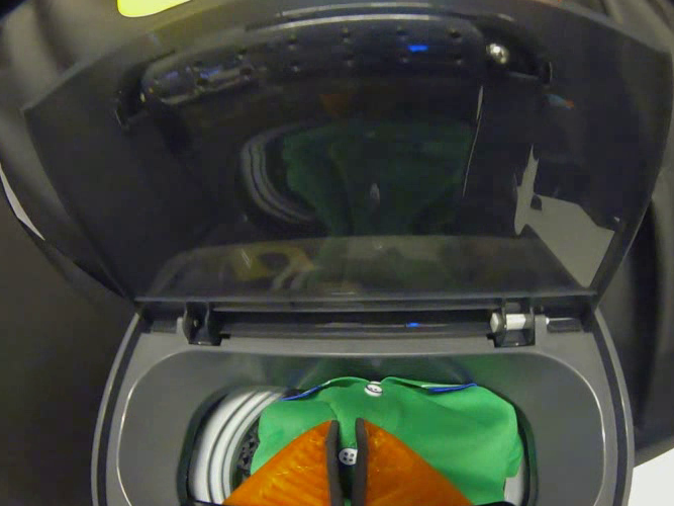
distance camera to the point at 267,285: 22cm
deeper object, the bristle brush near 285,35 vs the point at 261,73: no bristle brush in this image
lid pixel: 348,149
